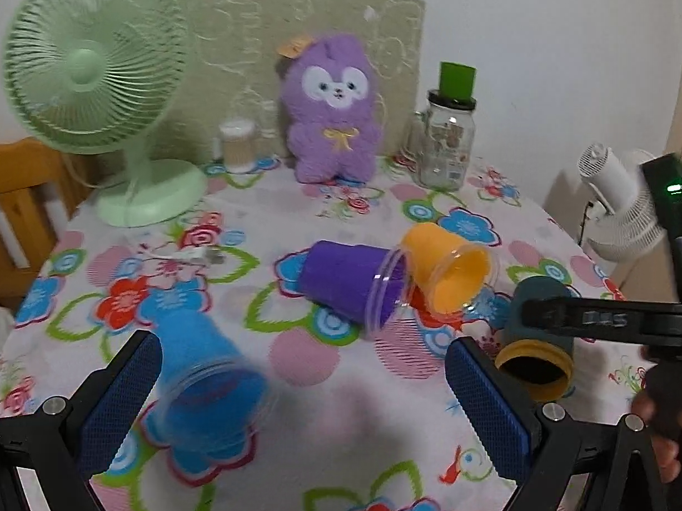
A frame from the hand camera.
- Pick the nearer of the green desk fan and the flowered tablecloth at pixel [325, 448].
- That would be the flowered tablecloth.
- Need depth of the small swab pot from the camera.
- 48.9 centimetres, roughly.
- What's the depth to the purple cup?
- That's 24.7 centimetres.
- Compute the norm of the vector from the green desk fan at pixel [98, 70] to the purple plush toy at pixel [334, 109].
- 29.8 centimetres or so.
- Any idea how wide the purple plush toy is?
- I'd say 13.1 centimetres.
